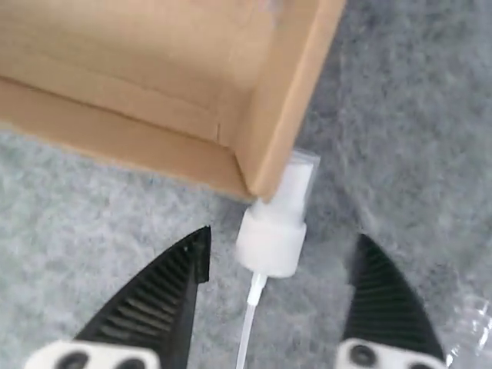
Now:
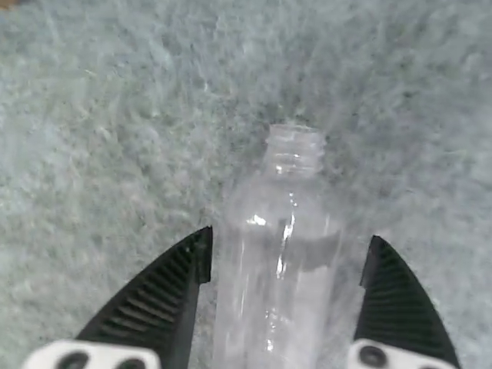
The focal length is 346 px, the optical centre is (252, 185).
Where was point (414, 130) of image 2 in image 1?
out of view
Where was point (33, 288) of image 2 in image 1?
out of view
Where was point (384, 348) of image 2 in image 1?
on the gripper
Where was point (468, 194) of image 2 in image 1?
out of view
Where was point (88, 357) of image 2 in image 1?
on the gripper
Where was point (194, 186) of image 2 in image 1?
hidden
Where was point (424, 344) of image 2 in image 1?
on the gripper
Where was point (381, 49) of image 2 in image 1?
out of view
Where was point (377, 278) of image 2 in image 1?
on the gripper
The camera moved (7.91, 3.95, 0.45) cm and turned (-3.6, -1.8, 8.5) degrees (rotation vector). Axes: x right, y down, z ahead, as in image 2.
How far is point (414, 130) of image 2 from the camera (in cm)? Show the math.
In image 1: out of view, so can't triangulate
Depth by eye ≈ 13.3 cm
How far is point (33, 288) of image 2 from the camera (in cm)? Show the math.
In image 1: out of view, so can't triangulate
Depth by eye ≈ 14.8 cm
